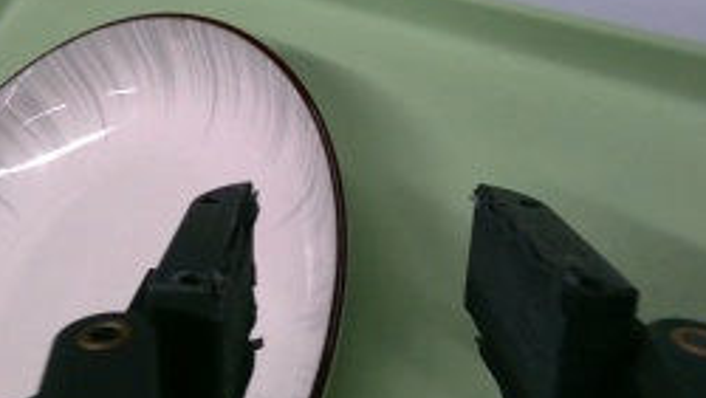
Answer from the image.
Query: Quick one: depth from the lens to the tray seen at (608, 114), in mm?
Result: 148 millimeters
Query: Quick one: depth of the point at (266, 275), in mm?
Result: 164 millimeters
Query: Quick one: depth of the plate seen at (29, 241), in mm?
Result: 207 millimeters
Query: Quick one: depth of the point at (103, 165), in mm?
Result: 206 millimeters
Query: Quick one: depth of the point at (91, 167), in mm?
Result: 207 millimeters
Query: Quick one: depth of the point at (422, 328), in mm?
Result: 147 millimeters
